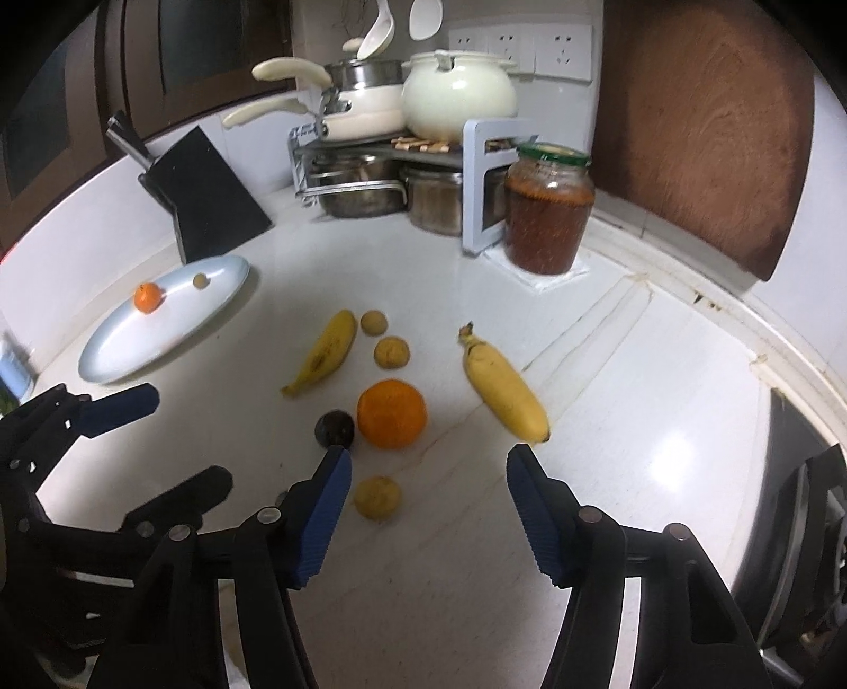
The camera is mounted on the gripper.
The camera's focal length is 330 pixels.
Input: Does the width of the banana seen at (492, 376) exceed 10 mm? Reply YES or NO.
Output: YES
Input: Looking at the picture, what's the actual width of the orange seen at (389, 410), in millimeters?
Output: 44 mm
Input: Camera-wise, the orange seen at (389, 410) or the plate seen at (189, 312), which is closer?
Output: The orange
